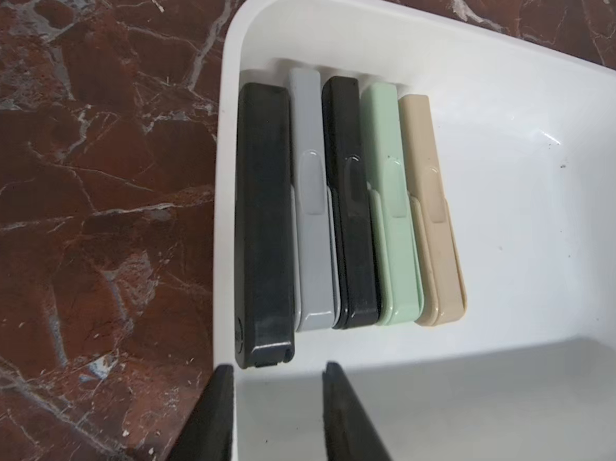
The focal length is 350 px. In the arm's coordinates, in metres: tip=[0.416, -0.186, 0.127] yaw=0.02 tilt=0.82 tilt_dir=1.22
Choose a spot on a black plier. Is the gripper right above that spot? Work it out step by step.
Black plier: at (263, 220)
Going straight down, the gripper lands at: (203, 337)
Offset right in the picture ≈ 0.020 m
Offset up in the picture ≈ 0.056 m
Picture right, in the arm's axes = (cos(yaw), sin(yaw)) = (cos(0.02), sin(0.02)) = (1.000, 0.020)
Picture up, in the arm's axes = (-sin(yaw), cos(yaw)) = (-0.020, 1.000)
Move = offset right × picture right + offset up × picture up = 0.020 × (1.000, 0.020) + 0.056 × (-0.020, 1.000) = (0.019, 0.056) m
New position = tip + move = (0.416, -0.186) + (0.019, 0.056) = (0.435, -0.130) m
Distance to move = √(0.019² + 0.056²) = 0.059 m
Lined up (within 0.02 m)? 0.059 ≥ 0.02, so no
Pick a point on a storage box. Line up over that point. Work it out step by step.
Storage box: at (539, 52)
Going straight down, the gripper lands at: (203, 337)
Offset right in the picture ≈ 0.199 m
Offset up in the picture ≈ 0.166 m
Picture right, in the arm's axes = (cos(yaw), sin(yaw)) = (cos(0.02), sin(0.02)) = (1.000, 0.020)
Picture up, in the arm's axes = (-sin(yaw), cos(yaw)) = (-0.020, 1.000)
Move = offset right × picture right + offset up × picture up = 0.199 × (1.000, 0.020) + 0.166 × (-0.020, 1.000) = (0.196, 0.170) m
New position = tip + move = (0.416, -0.186) + (0.196, 0.170) = (0.612, -0.016) m
Distance to move = √(0.196² + 0.170²) = 0.259 m
Already lined up (within 0.02 m)? 0.259 ≥ 0.02, so no
